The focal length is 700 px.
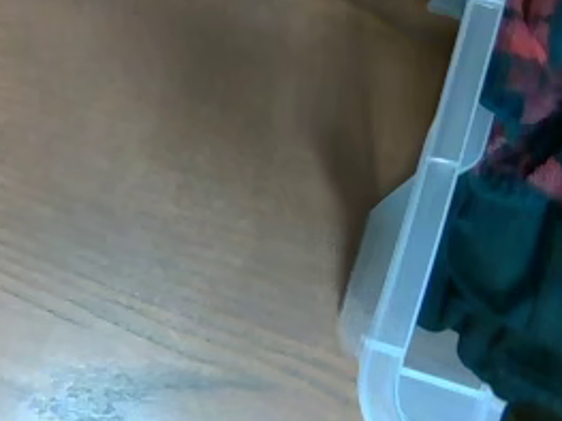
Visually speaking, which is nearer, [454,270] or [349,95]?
[454,270]

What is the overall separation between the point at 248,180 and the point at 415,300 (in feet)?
0.483

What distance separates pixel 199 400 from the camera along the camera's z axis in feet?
1.079

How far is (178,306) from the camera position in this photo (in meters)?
0.330

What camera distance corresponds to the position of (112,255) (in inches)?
12.88

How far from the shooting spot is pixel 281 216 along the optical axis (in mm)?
340

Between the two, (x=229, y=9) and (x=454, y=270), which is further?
(x=229, y=9)

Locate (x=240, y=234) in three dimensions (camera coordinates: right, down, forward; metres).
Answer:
(-0.021, 0.011, 0.336)

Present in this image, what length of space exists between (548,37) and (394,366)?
0.118 m

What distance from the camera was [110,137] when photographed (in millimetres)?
330

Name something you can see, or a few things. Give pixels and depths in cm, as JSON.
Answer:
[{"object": "plaid cloth", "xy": [537, 3], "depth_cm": 24.1}]

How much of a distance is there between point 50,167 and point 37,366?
0.096 metres

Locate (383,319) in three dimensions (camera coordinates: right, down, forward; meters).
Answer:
(0.028, 0.031, 0.208)

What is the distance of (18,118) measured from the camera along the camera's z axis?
325 mm

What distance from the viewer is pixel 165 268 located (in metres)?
0.330

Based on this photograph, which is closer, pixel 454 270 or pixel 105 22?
pixel 454 270

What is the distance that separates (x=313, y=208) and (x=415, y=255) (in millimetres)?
135

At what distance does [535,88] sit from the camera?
0.807ft
